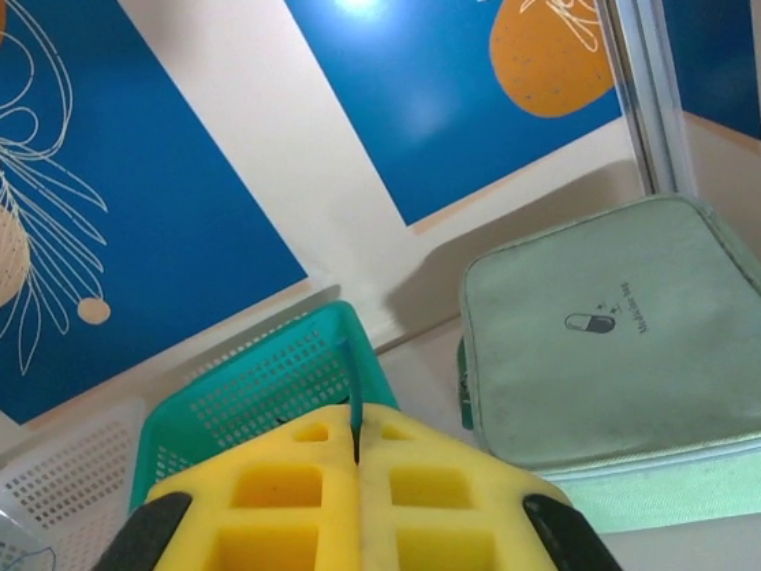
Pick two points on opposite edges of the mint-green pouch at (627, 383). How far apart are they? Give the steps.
Physical size ≈ 26.4 cm
Opposite edges: (607, 212), (644, 527)
Size in the image = sqrt((644 - 607)^2 + (527 - 212)^2) = 317 px
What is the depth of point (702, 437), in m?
0.317
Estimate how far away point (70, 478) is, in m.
0.652
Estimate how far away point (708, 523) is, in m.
0.359
